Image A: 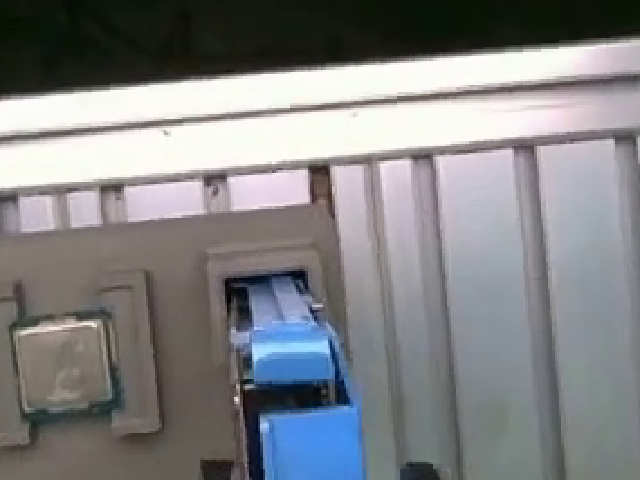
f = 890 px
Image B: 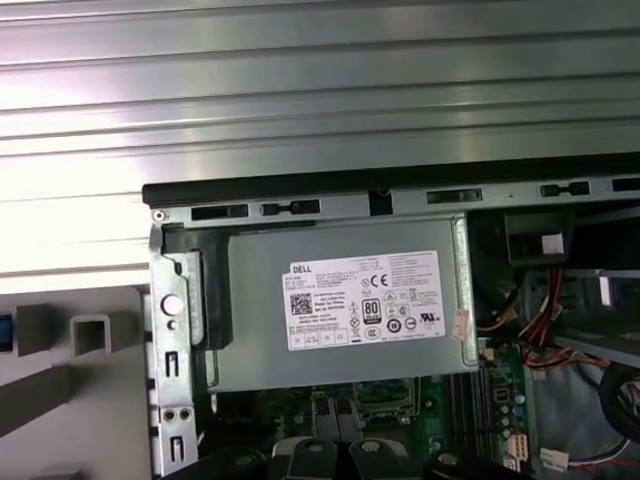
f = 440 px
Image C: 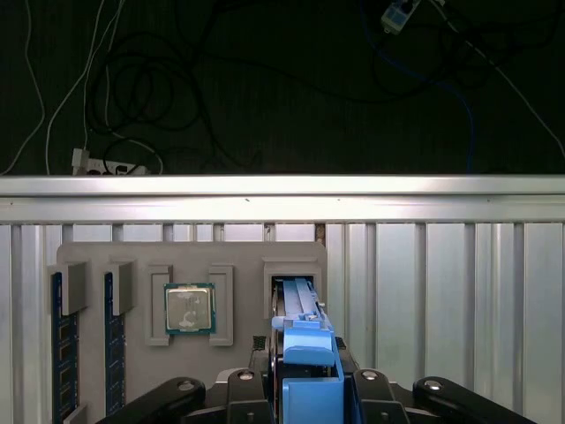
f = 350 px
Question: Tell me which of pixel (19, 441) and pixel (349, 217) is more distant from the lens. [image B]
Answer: pixel (19, 441)

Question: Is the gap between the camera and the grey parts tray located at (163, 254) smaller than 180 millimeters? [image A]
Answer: no

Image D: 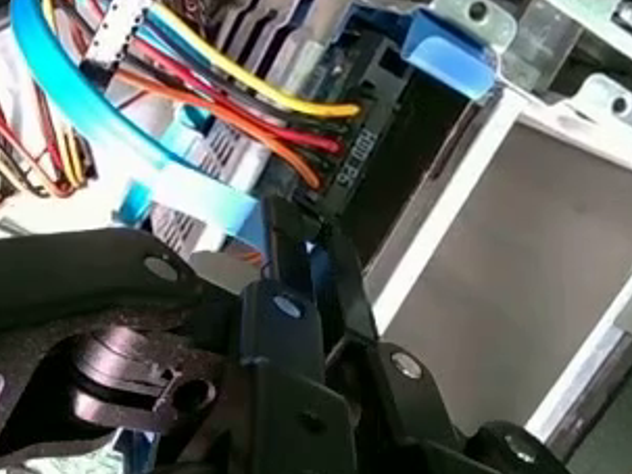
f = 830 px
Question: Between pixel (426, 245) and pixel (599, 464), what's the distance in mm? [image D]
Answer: about 60 millimeters

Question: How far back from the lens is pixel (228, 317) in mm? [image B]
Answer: about 210 millimeters

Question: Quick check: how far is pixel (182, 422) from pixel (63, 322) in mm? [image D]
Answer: about 29 millimeters

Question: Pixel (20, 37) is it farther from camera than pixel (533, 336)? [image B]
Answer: yes

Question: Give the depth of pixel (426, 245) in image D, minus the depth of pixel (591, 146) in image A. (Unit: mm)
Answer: -174 millimeters

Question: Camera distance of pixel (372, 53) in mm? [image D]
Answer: about 162 millimeters

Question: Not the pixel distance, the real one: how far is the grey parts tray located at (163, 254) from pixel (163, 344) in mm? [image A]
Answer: about 33 millimeters

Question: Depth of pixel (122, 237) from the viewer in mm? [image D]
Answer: about 115 millimeters

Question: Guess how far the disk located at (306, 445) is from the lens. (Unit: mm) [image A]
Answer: about 186 millimeters

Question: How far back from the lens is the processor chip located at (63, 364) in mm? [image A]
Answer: about 319 millimeters

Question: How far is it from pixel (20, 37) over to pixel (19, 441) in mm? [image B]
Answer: about 345 millimeters

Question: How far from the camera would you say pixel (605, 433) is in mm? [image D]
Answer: about 176 millimeters

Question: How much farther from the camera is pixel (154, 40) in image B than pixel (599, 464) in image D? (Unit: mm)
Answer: 205 millimeters

